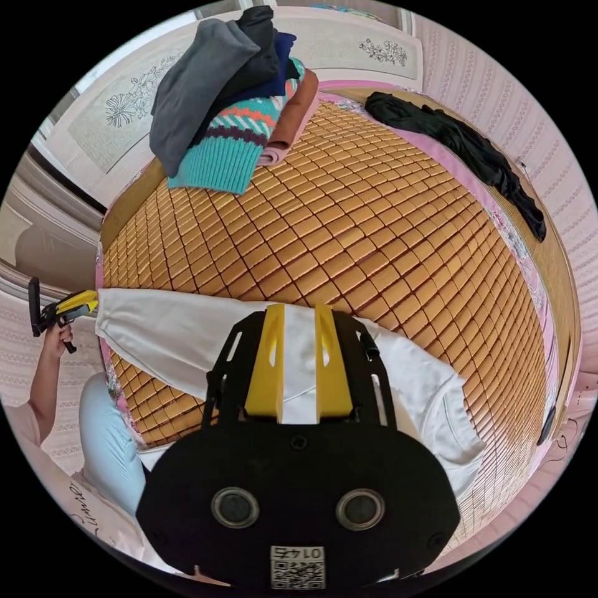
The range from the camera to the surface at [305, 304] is 23.3 centimeters.
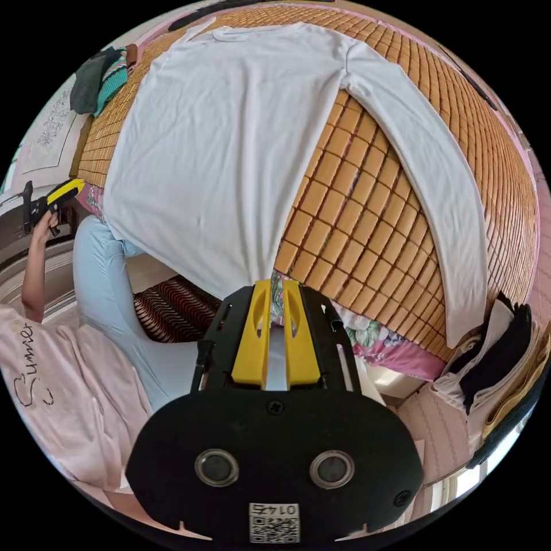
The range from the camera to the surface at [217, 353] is 6.6 centimeters.
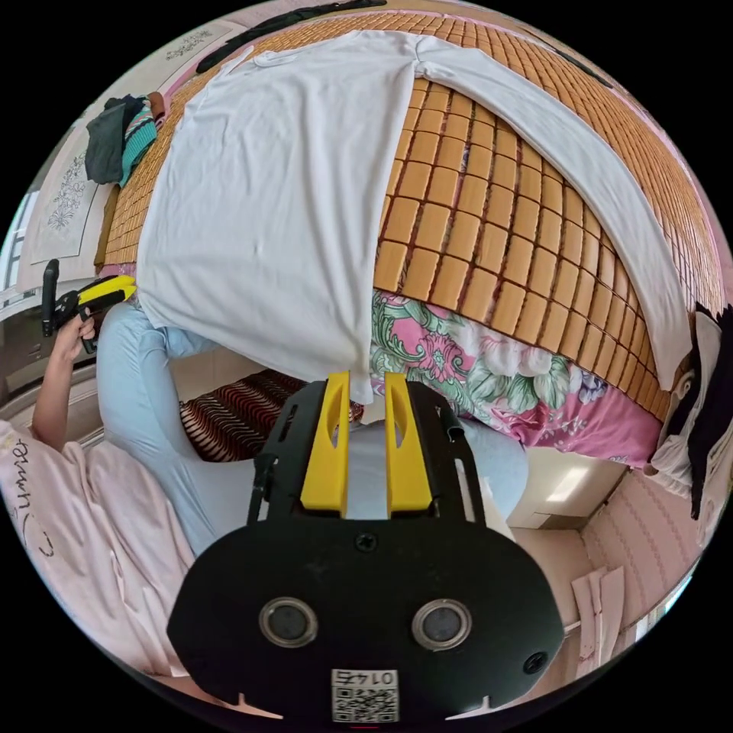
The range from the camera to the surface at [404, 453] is 7.3 centimeters.
